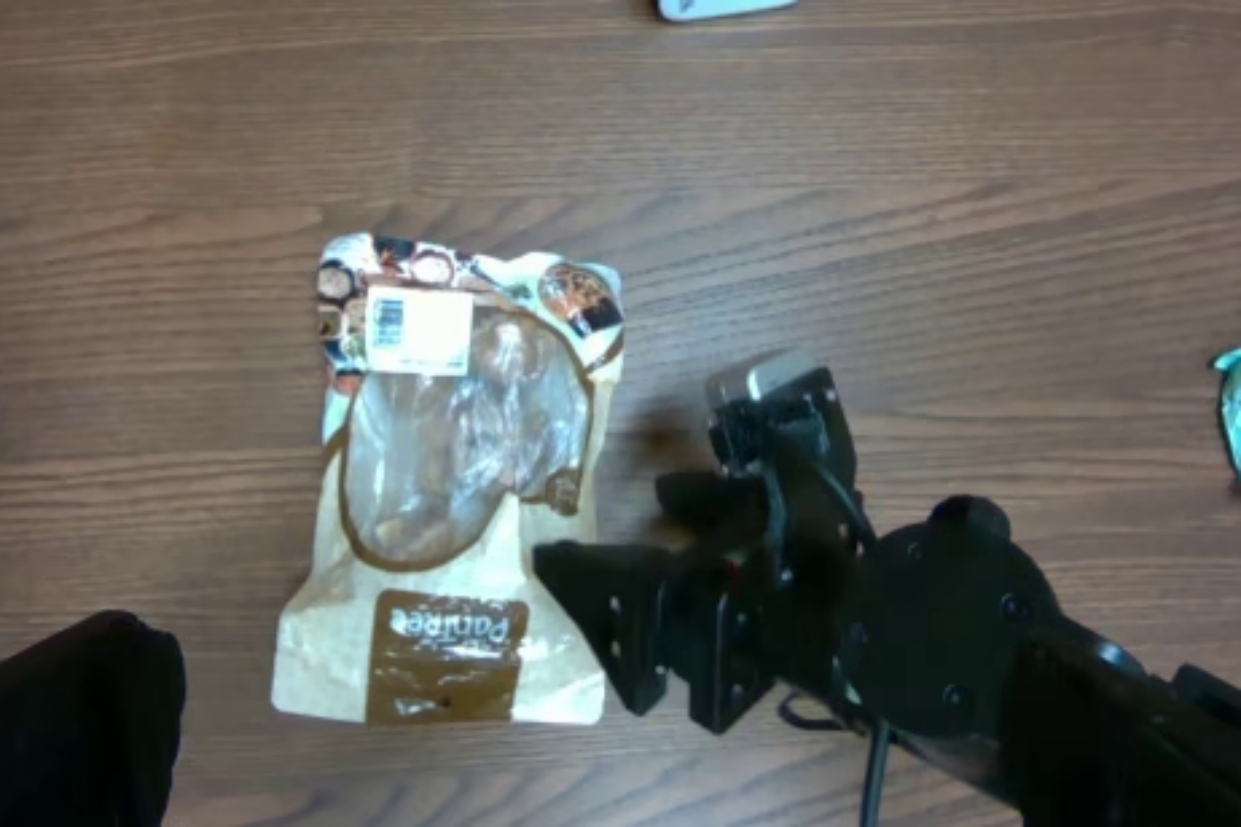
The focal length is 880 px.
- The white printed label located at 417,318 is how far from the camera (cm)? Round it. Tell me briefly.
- About 41 cm.
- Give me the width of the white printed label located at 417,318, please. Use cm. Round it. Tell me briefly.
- Close to 5 cm.
